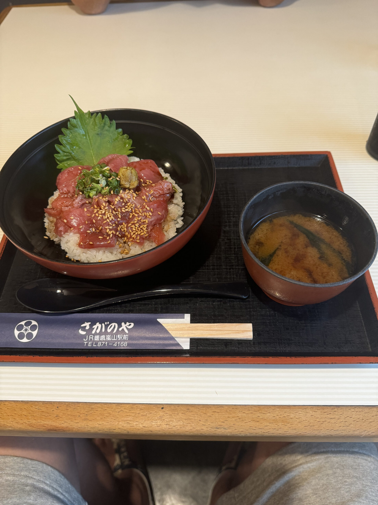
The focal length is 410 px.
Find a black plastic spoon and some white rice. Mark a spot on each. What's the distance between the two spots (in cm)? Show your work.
Black plastic spoon: pixel (101, 295), depth ~ 32.7 cm
White rice: pixel (115, 252), depth ~ 35.1 cm
Offset in the image plane ~ 3.5 cm
Depth offset = 35.1 - 32.7 = 2.4 cm
Straight-line distance = sqrt(offset in the image plane**2 + depth offset**2) = sqrt(3.5**2 + 2.4**2) = 4.2 cm
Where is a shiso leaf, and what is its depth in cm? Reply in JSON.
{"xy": [89, 140], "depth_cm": 39.0}
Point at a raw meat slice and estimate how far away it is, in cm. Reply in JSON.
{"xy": [147, 170], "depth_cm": 36.9}
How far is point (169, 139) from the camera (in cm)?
39.2
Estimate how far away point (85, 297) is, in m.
0.325
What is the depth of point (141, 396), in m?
0.289
